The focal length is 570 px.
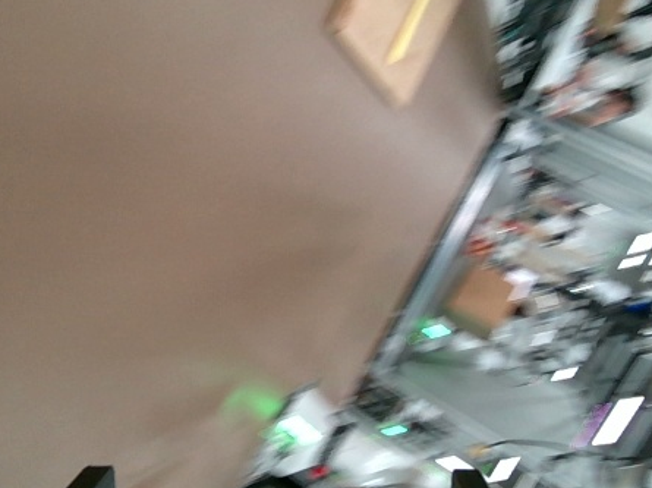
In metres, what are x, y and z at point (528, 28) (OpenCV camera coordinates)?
(0.514, -0.547, 1.460)

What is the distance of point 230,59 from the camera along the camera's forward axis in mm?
512

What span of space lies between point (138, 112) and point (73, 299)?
16.9cm

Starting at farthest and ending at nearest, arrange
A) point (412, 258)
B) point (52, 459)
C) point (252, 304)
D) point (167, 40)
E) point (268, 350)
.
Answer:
point (412, 258) → point (268, 350) → point (252, 304) → point (52, 459) → point (167, 40)

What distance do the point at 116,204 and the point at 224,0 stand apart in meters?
0.189

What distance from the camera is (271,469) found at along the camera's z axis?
4.220 feet

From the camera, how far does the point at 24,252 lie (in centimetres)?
40.8

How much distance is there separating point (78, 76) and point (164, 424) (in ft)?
1.741

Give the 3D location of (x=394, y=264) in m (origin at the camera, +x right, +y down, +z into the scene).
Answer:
(0.191, 0.058, 1.583)

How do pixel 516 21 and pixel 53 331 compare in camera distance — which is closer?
pixel 53 331

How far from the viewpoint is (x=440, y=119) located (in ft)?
4.070

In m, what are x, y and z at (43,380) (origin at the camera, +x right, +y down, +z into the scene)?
(-0.250, 0.121, 0.494)

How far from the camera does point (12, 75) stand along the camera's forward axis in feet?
1.106

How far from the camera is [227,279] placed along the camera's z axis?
0.717 metres

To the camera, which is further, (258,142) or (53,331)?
(258,142)

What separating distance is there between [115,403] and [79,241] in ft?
0.814

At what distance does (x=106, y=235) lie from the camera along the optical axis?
47.6 centimetres

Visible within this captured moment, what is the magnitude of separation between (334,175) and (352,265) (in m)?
0.379

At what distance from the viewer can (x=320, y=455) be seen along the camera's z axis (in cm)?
125.8

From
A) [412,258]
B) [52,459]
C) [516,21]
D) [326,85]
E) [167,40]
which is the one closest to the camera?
[167,40]

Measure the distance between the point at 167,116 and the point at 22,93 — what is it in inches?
5.48

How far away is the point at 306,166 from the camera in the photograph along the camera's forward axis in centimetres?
75.8

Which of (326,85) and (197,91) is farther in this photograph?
(326,85)
